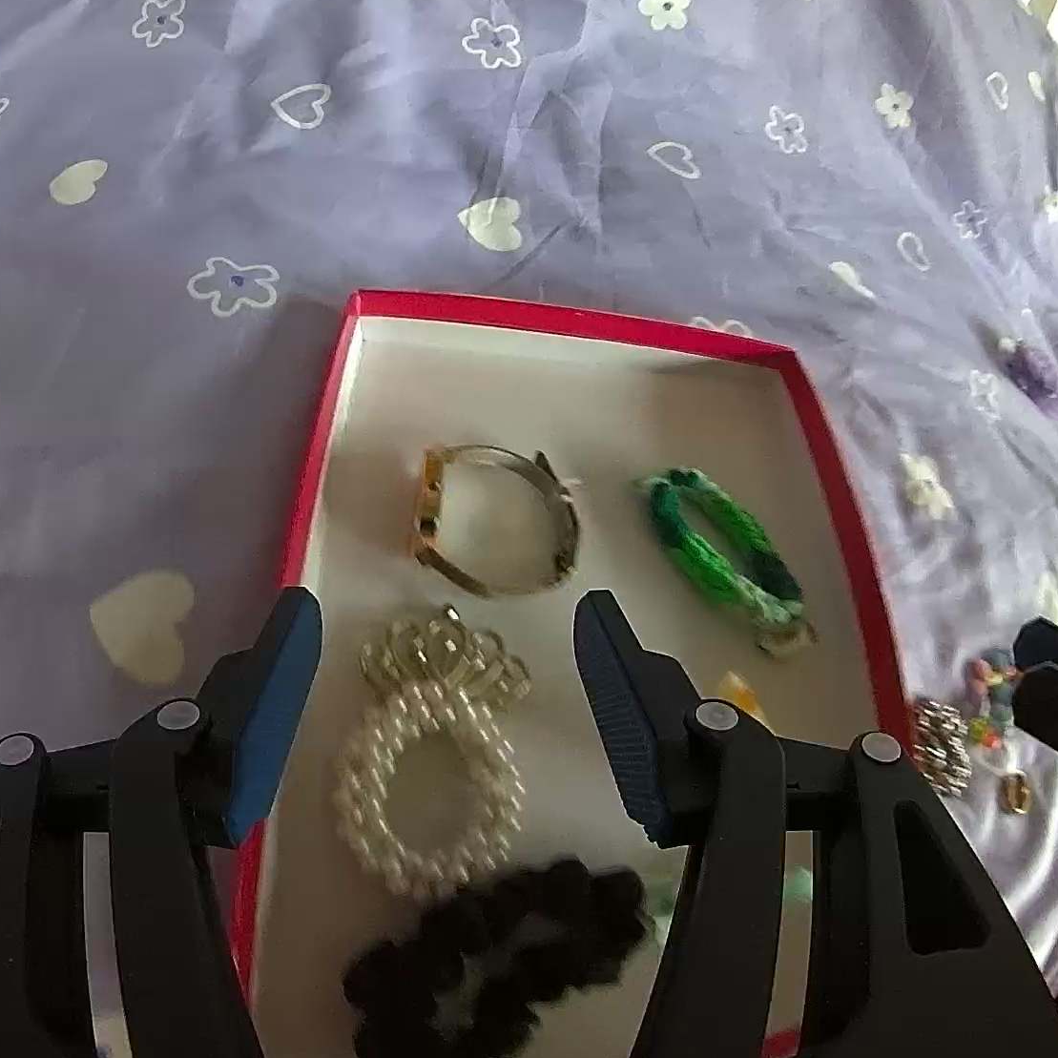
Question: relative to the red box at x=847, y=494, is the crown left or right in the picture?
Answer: left

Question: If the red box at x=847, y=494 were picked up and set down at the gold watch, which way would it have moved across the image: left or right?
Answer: left

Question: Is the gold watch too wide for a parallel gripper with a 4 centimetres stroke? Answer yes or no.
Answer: yes

